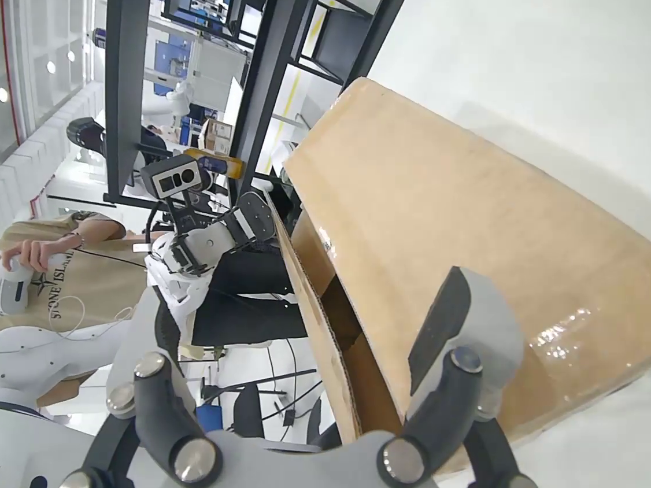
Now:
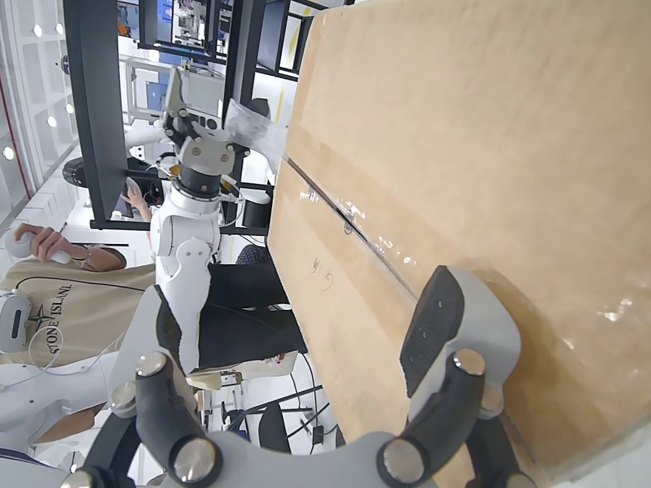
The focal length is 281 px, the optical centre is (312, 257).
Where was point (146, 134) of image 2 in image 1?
[157, 105]
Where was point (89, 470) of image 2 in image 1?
on the gripper
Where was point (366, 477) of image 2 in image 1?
on the gripper
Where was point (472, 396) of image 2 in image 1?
on the gripper
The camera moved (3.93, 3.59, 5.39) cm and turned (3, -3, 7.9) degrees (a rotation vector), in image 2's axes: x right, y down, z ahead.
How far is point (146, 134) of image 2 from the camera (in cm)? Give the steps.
Same point in image 1: (157, 105)
Lens distortion: too large to triangulate
Depth ≈ 134.6 cm
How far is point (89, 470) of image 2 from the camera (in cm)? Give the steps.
Same point in image 1: it moves with the camera, so can't triangulate
Depth ≈ 6.2 cm
